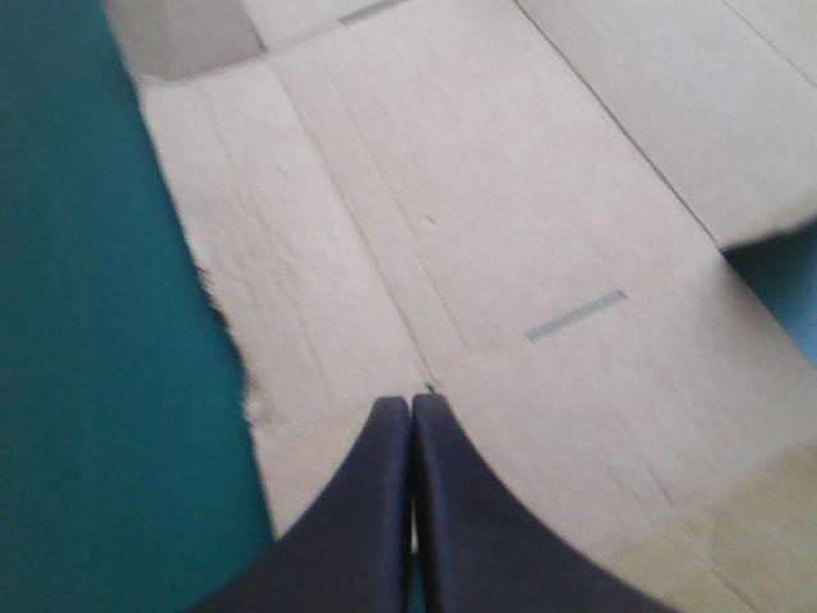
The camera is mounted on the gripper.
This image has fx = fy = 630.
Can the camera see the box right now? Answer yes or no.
yes
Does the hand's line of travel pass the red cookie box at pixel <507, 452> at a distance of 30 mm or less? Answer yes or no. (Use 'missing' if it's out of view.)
missing
